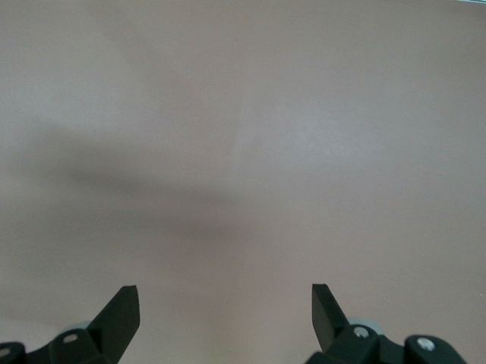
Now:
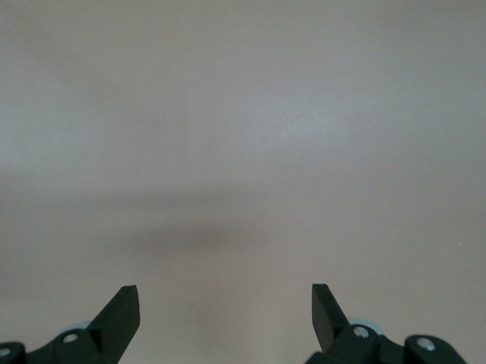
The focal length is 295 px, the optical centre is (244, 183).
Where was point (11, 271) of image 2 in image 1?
[41, 230]
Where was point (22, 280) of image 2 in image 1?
[49, 240]
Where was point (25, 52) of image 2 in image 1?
[100, 28]
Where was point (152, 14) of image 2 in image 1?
[226, 15]
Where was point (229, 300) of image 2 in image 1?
[241, 301]
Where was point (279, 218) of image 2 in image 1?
[306, 232]
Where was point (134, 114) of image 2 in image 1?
[188, 105]
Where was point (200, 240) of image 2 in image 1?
[226, 237]
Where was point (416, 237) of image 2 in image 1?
[437, 278]
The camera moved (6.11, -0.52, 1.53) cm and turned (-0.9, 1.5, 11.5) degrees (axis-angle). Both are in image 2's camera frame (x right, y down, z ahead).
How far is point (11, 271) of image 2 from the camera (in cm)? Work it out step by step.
Match in image 1: (41, 230)
Lens distortion: small
Without the rotation = (41, 230) rotated by (0.9, -1.5, -11.5) degrees = (43, 267)
Shift in x = 43 - 11 = 32 px
Pixels from centre = 43 - 244 = -201 px
Depth = (focal length · move right - pixels from centre · move ahead) / shift = (295 · 6.11 - (-201) · 1.53) / 32 = (1802.45 - (-307.53)) / 32 = 2109.98 / 32 = 65.9 cm
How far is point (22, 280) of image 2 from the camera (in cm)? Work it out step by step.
Match in image 1: (49, 240)
Lens distortion: small
Without the rotation = (49, 240) rotated by (0.9, -1.5, -11.5) degrees = (54, 275)
Shift in x = 54 - 22 = 32 px
Pixels from centre = 54 - 244 = -190 px
Depth = (focal length · move right - pixels from centre · move ahead) / shift = (295 · 6.11 - (-190) · 1.53) / 32 = (1802.45 - (-290.7)) / 32 = 2093.15 / 32 = 65.4 cm
